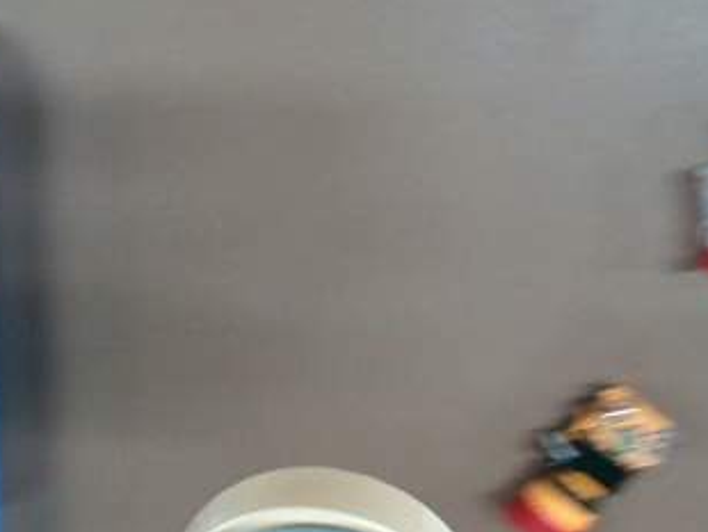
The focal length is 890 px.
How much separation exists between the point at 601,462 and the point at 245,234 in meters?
0.182

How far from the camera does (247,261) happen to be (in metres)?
0.386

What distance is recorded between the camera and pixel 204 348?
1.299 feet

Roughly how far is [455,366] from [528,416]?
42 mm

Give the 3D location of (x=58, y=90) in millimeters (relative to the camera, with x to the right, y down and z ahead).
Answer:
(-122, -72, 372)

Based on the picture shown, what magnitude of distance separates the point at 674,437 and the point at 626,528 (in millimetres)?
51

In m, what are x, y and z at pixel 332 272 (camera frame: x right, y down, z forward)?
(-0.009, 0.004, 0.386)

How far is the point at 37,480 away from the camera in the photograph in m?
0.414

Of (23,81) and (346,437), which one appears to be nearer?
(23,81)

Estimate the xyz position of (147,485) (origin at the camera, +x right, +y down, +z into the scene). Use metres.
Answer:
(-0.097, 0.104, 0.413)

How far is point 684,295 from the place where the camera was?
38.3cm

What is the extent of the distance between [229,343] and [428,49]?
0.153 metres

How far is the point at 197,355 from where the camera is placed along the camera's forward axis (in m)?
0.397

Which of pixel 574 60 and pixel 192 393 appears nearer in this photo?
pixel 574 60

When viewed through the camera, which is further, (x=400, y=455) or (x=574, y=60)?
(x=400, y=455)

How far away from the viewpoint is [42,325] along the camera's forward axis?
39.6 cm

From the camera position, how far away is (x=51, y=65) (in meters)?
0.370

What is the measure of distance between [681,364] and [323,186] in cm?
17.8

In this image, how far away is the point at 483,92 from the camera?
36.7 cm

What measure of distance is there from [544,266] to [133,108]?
0.186 metres

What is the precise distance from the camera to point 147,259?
38.7 centimetres
